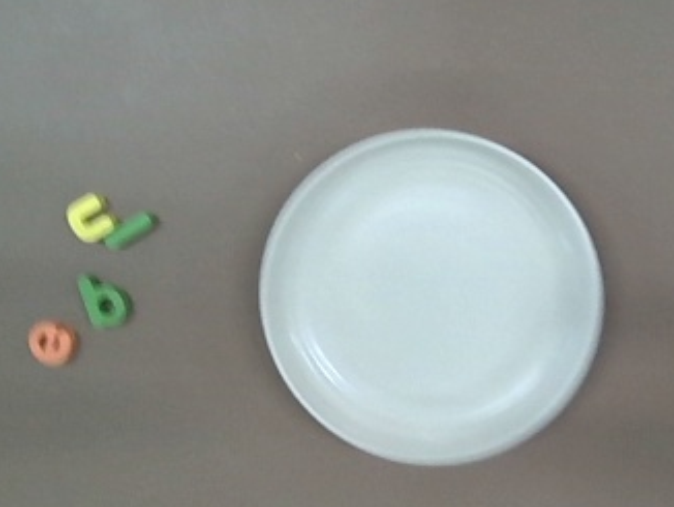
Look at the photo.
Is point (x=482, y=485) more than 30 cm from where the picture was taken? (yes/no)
yes

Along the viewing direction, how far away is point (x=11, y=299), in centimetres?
The depth is 53.2 cm.

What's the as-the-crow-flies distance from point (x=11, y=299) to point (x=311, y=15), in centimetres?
Close to 25.6 cm.

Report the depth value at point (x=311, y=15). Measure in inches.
Roughly 18.8 in.

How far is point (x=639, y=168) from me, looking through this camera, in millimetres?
455 mm.

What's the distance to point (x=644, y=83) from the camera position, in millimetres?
448 mm or so.

